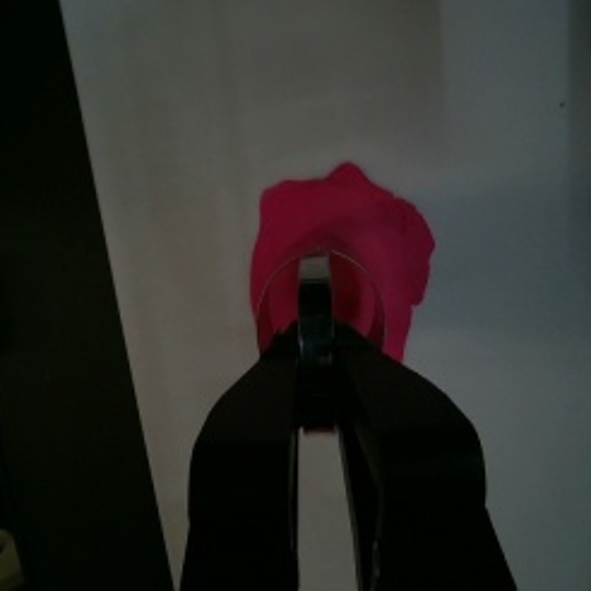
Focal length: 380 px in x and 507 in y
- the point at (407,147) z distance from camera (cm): 21.6
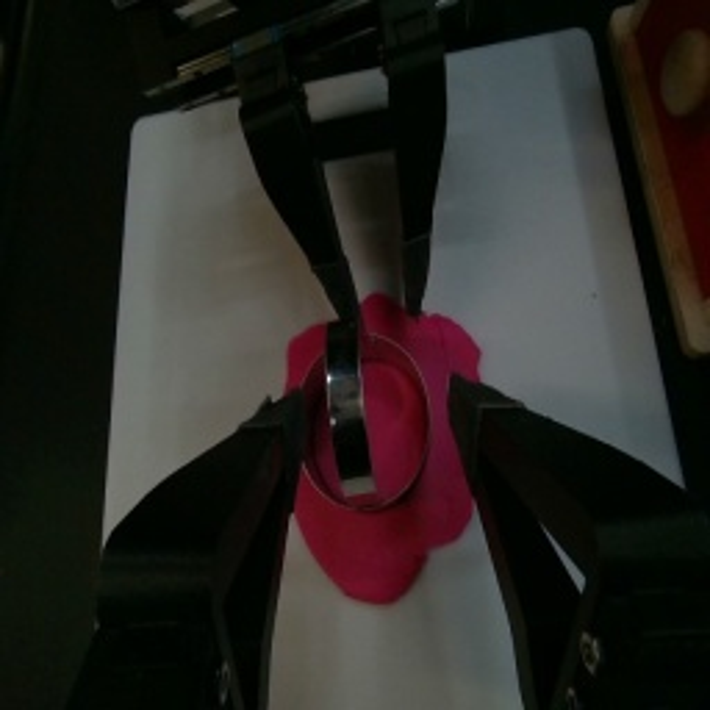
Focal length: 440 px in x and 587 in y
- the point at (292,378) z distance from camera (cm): 21.9
